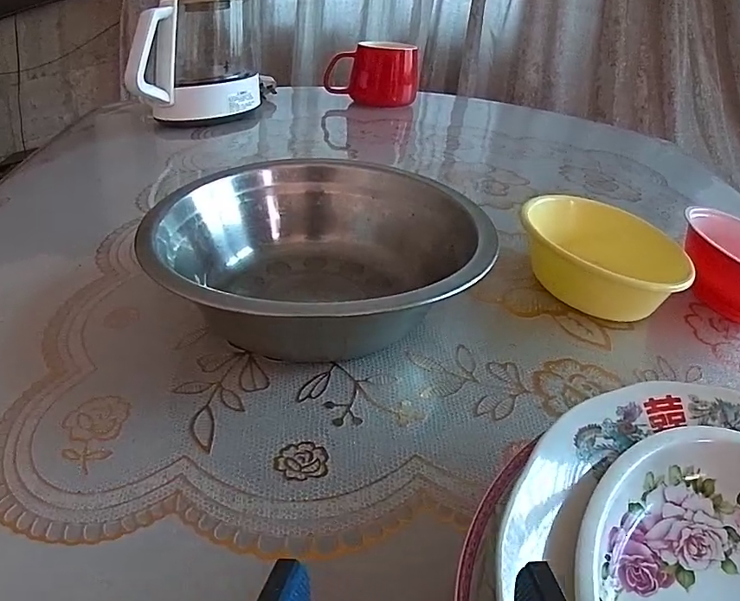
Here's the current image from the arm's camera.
What distance is the surface at (22, 152) from the camera at? -> 172.2 centimeters
Estimate depth: the surface at (144, 21). -> 48.2 centimeters
Does the photo show a red mug? -> yep
